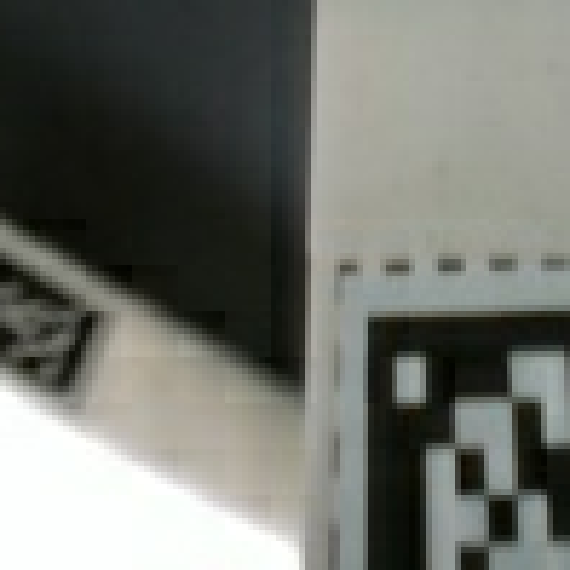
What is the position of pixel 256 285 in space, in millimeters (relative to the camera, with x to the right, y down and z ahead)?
(-5, 0, 172)

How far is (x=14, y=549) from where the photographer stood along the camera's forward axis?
0.18 m

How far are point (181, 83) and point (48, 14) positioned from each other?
0.90 inches

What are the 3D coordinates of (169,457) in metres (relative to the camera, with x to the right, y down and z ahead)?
(-0.018, 0.016, 0.151)

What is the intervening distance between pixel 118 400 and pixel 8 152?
0.04 metres

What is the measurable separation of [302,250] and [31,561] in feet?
0.21

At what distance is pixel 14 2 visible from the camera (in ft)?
0.54

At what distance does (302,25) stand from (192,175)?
0.083 ft

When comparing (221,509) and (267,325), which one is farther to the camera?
(267,325)

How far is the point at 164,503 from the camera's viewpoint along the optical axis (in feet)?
0.49

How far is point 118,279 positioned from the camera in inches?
6.85

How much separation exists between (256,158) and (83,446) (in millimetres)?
42

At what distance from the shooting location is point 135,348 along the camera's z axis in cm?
16.5

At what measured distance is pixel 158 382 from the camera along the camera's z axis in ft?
0.53

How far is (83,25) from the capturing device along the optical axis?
0.540 feet

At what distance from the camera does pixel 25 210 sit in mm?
172

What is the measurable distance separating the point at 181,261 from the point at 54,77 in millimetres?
28

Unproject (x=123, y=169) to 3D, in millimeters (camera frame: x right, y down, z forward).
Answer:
(-29, -12, 169)

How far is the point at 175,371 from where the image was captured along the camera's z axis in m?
0.17
